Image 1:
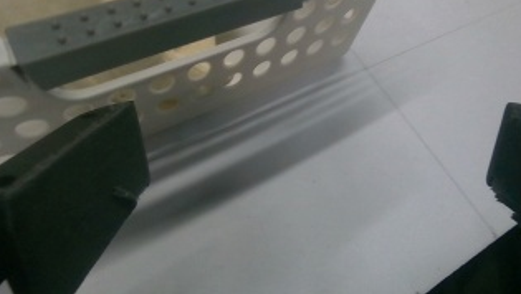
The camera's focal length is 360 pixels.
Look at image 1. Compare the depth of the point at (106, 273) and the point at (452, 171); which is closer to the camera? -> the point at (106, 273)
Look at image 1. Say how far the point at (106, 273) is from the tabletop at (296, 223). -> 8cm
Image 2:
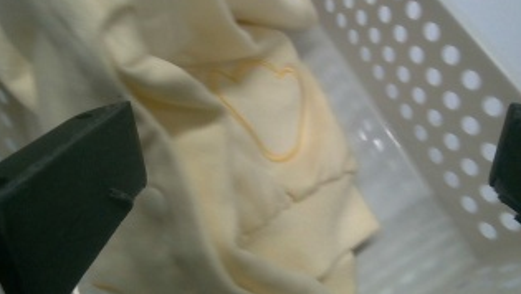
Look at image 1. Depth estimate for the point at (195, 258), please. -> 14cm
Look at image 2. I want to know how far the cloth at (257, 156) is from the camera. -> 16cm
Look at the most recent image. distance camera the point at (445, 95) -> 17cm
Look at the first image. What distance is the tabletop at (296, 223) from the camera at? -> 15cm
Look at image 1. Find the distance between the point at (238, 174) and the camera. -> 16cm
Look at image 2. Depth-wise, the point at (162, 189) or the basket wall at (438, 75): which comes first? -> the point at (162, 189)
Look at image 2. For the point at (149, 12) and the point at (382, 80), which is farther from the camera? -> the point at (382, 80)
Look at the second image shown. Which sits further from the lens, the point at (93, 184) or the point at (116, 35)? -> the point at (116, 35)
